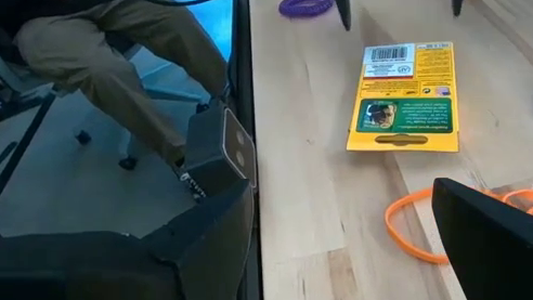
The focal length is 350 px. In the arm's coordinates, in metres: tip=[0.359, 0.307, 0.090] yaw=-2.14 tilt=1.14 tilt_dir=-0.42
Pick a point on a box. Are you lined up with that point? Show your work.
Box: at (404, 119)
Spot straight below the gripper: (395, 291)
Gap right in the picture ≈ 0.023 m
Gap up in the picture ≈ 0.107 m
Picture right, in the arm's axes = (cos(yaw), sin(yaw)) = (cos(-2.14), sin(-2.14)) = (-0.539, -0.842)
Picture up, in the arm's axes = (-sin(yaw), cos(yaw)) = (0.842, -0.539)
Move = gap right × picture right + gap up × picture up = 0.023 × (-0.539, -0.842) + 0.107 × (0.842, -0.539) = (0.078, -0.077) m
Target = tip + move = (0.359, 0.307) + (0.078, -0.077) = (0.437, 0.230) m
Distance to move = √(0.078² + (-0.077)²) = 0.110 m
Lined up (within 0.02 m)? 0.110 ≥ 0.02, so no
